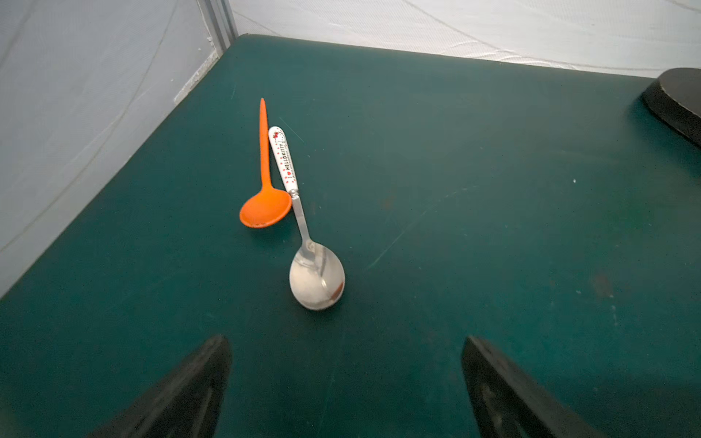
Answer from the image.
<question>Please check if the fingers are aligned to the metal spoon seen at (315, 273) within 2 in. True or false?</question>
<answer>True</answer>
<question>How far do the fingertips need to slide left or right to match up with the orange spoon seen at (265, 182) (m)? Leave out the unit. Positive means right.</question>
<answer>-0.072</answer>
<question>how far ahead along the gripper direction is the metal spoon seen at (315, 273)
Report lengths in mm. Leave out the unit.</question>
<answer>58</answer>
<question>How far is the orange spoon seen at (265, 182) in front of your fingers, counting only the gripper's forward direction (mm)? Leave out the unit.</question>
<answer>141</answer>
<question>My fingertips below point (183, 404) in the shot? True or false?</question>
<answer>False</answer>
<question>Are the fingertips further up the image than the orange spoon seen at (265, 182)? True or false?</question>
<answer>False</answer>
